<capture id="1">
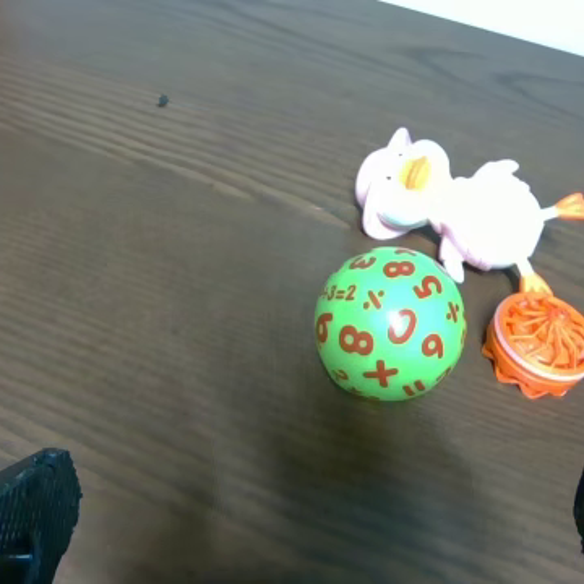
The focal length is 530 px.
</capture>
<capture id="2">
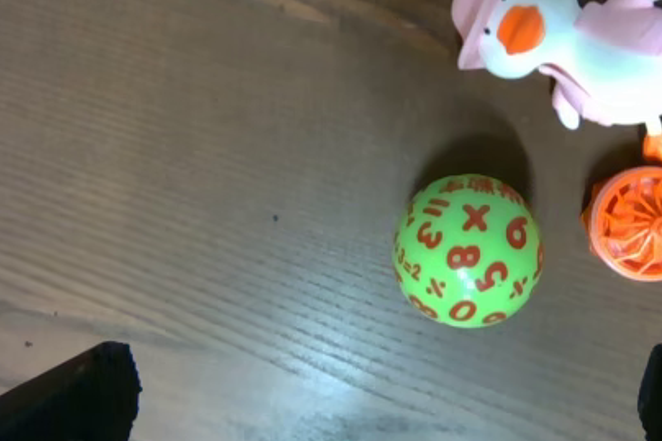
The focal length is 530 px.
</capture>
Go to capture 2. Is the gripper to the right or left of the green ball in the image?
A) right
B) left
B
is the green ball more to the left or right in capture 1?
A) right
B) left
A
